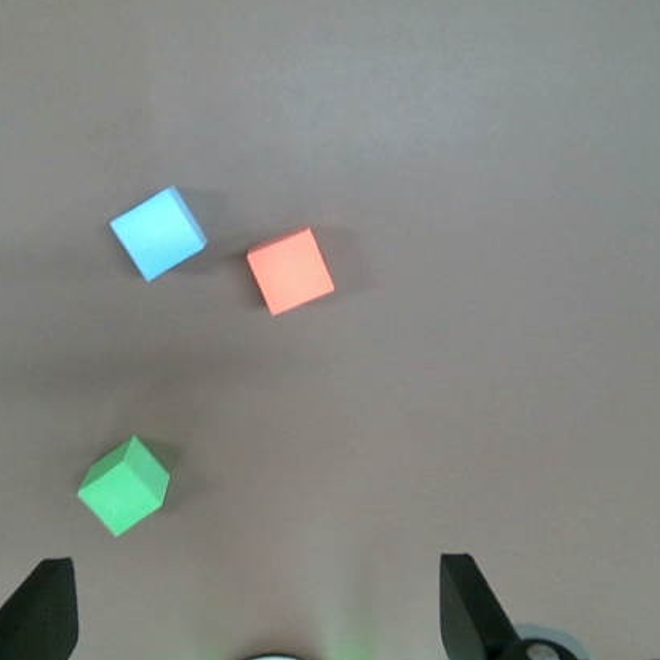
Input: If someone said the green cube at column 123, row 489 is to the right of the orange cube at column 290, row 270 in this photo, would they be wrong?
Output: yes
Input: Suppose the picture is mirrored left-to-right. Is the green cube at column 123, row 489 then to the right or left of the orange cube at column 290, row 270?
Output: right
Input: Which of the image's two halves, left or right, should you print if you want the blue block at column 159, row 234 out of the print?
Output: right
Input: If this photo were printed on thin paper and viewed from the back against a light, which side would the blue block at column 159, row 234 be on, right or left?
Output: right
